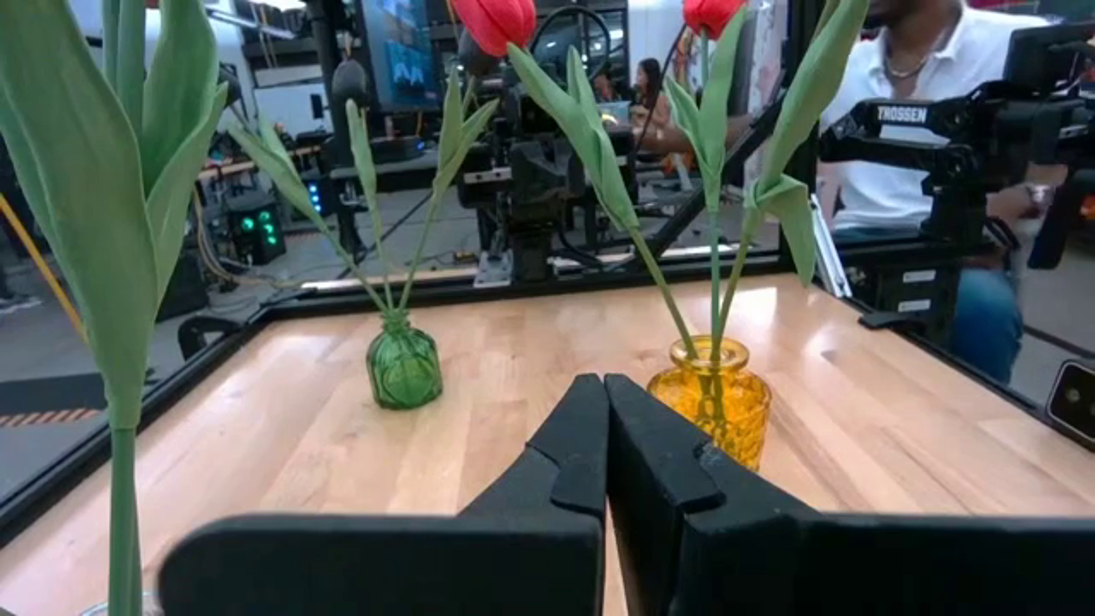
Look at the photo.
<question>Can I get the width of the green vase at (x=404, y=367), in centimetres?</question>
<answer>6.2 cm</answer>
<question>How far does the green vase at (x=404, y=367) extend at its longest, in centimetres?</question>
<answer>8.7 cm</answer>
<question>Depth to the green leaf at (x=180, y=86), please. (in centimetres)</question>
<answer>13.1 cm</answer>
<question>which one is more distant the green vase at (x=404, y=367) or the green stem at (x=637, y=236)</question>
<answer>the green vase</answer>
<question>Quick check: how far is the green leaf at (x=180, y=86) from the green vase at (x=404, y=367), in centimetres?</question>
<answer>37.9 cm</answer>
